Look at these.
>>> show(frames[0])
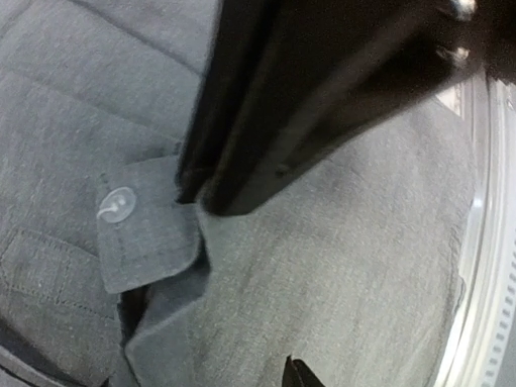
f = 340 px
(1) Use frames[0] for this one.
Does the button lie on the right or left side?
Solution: left
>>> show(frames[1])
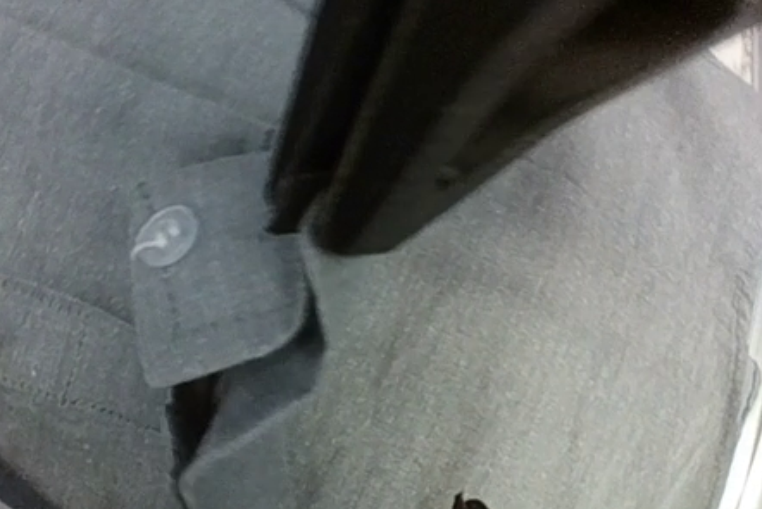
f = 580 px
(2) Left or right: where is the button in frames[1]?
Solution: left
